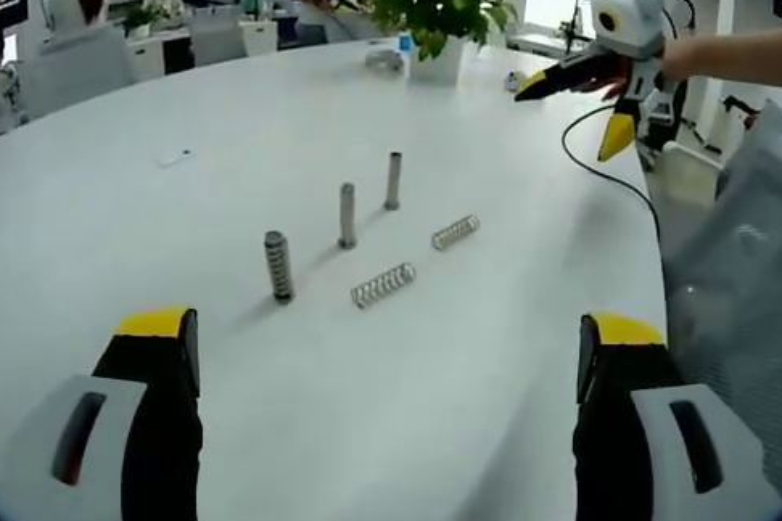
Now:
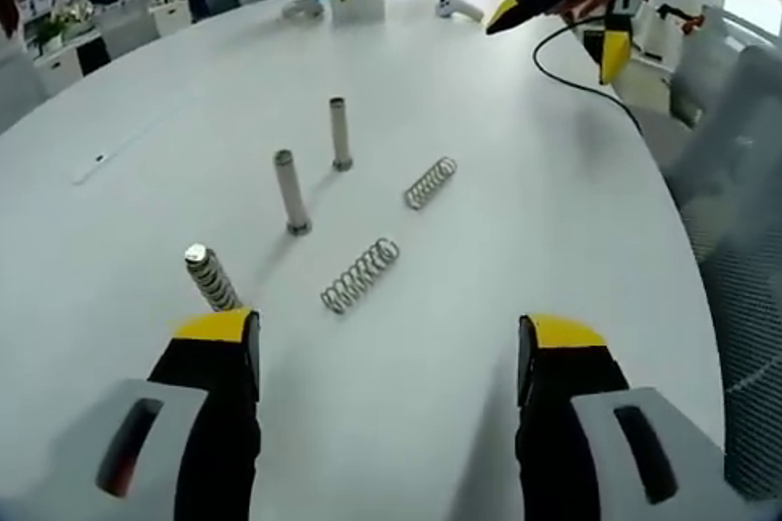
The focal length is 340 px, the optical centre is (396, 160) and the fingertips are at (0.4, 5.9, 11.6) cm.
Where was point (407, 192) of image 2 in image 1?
[436, 235]
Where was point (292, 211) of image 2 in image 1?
[345, 230]
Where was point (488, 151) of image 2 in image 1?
[512, 216]
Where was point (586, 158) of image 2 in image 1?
[594, 236]
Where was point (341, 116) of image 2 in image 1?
[397, 167]
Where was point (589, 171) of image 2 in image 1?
[594, 247]
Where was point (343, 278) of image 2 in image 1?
[370, 283]
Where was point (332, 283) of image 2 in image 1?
[361, 284]
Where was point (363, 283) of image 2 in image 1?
[385, 291]
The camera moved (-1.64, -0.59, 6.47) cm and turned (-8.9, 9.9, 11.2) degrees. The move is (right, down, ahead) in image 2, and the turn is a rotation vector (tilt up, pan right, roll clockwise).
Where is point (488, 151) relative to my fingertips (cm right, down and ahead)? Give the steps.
In image 1: (512, 216)
Lens distortion: too large to triangulate
Depth ≈ 28.9 cm
Right of the camera ≈ 8.0 cm
Down from the camera ≈ -0.7 cm
From the fingertips = (right, down, depth) - fingertips = (8.0, -0.7, 28.9) - (0.4, 5.9, 11.6) = (7.6, -6.6, 17.3) cm
Would closing now pinch that exact spot? no
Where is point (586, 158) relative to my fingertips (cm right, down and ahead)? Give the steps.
In image 1: (594, 236)
Lens distortion: too large to triangulate
Depth ≈ 28.0 cm
Right of the camera ≈ 17.6 cm
Down from the camera ≈ -0.2 cm
From the fingertips = (right, down, depth) - fingertips = (17.6, -0.2, 28.0) - (0.4, 5.9, 11.6) = (17.2, -6.1, 16.4) cm
Would closing now pinch that exact spot? no
